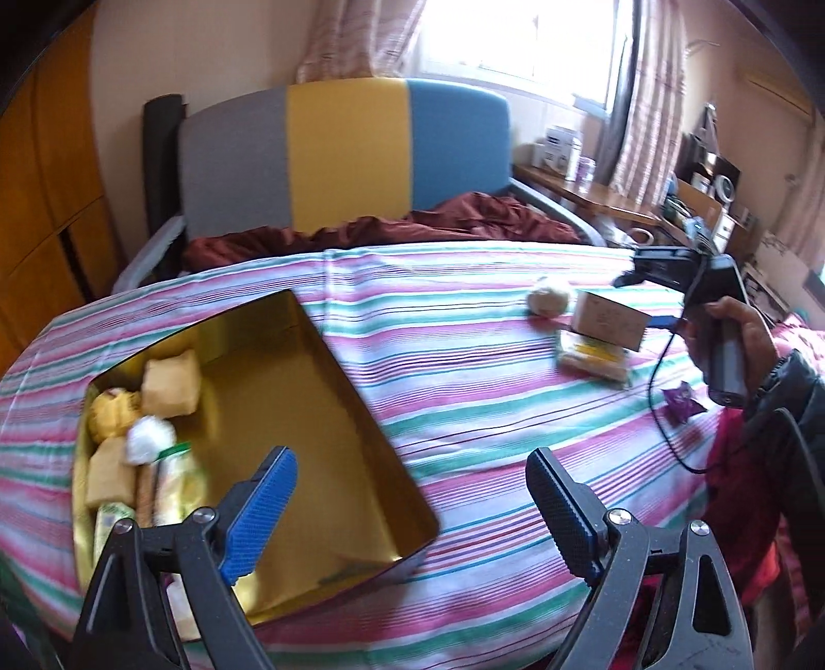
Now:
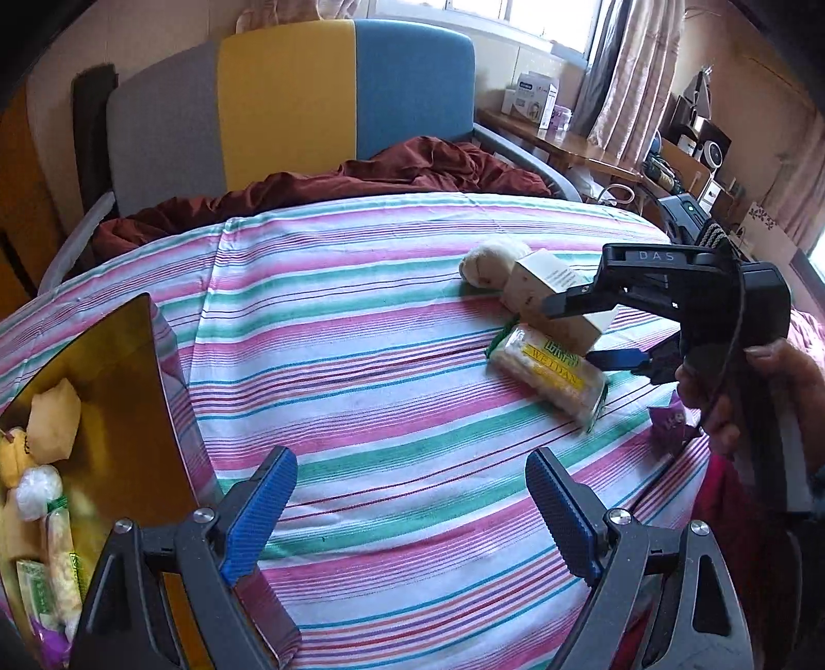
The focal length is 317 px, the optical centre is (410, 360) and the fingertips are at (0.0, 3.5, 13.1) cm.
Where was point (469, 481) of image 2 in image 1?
[544, 427]
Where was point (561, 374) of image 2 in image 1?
[608, 358]
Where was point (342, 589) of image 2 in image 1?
[465, 498]
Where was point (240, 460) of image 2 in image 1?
[378, 413]
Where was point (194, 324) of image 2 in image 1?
[320, 322]
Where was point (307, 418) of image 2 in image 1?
[429, 385]
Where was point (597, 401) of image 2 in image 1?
[626, 383]
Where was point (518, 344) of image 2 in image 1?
[572, 344]
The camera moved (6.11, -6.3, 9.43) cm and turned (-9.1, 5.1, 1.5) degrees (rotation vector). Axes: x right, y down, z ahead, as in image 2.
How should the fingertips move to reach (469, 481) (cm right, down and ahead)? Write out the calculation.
Same point in image 1: (544, 427)
Lens distortion: small
Without the rotation = (544, 427) rotated by (9.1, -5.1, -1.5) degrees = (511, 371)
Disparity in y = 371 − 481 = -110 px
Pixels from centre = 371 − 360 = 11 px
Depth = (focal length × move down − pixels from centre × move ahead) / disparity = (317 × (-6.3) − 11 × 9.43) / (-110) = (-1997.1 − 103.73) / (-110) = -2100.83 / (-110) = 19.1 cm
Right of the camera ≈ 3.8 cm
Down from the camera ≈ 7.8 cm
From the fingertips = (right, down, depth) − fingertips = (3.8, 7.8, 19.1) − (0.0, 3.5, 13.1) = (3.8, 4.3, 6.0) cm
Is that point where the fingertips would close? no
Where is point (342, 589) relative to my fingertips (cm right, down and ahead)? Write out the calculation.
Same point in image 1: (465, 498)
Lens distortion: too large to triangulate
Estimated depth ≈ 14.2 cm
Right of the camera ≈ -3.9 cm
Down from the camera ≈ 13.0 cm
From the fingertips = (right, down, depth) − fingertips = (-3.9, 13.0, 14.2) − (0.0, 3.5, 13.1) = (-3.9, 9.5, 1.1) cm
Is that point where the fingertips would close? no
